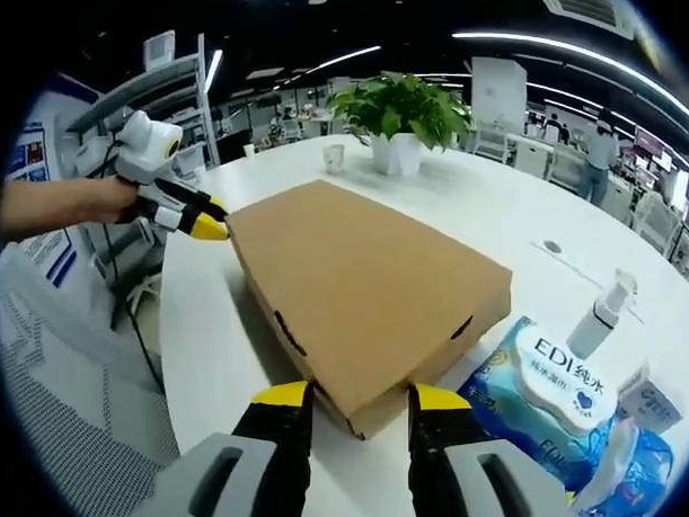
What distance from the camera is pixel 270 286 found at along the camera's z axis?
0.526 feet

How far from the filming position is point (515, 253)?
1.007 feet

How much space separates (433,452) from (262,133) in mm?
6139

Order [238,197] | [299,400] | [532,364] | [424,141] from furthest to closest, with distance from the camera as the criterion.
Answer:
[238,197], [424,141], [532,364], [299,400]

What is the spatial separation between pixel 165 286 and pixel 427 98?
2.278 feet

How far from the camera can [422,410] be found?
0.246 feet

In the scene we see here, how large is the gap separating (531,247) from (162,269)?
2.276ft

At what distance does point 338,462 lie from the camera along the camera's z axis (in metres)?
0.130

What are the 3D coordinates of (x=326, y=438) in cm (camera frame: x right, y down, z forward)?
(-1.7, 14.0, 14.7)

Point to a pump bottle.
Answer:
[602,312]

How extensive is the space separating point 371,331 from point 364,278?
41 mm

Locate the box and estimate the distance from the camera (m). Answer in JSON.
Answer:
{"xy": [360, 290], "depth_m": 0.145}

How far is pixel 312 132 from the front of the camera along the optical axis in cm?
515.6

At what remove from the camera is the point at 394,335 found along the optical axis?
0.116 meters

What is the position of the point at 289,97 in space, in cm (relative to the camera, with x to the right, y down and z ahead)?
(-158.4, -444.5, 534.7)

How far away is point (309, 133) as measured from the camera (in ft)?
16.789

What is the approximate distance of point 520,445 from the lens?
3.53 inches

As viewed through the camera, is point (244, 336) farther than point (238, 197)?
No

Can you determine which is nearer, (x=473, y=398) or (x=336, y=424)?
(x=473, y=398)
